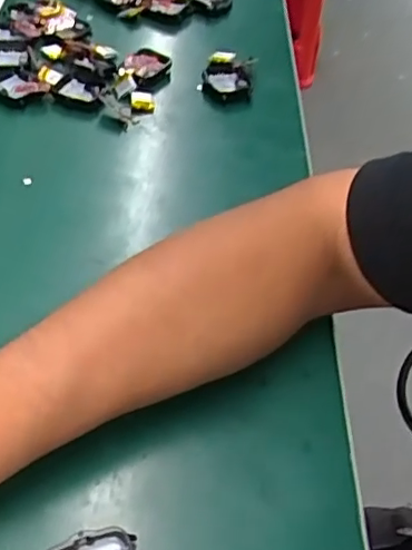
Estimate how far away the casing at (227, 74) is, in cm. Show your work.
Endpoints: (201, 77), (252, 77)
True size ≈ 4.7 cm
Apparent size = 252 − 201 = 51 px
Focal length ≈ 640 px
Depth = focal length × true size ÷ apparent size = 640 × 4.7 ÷ 51 = 59.0 cm
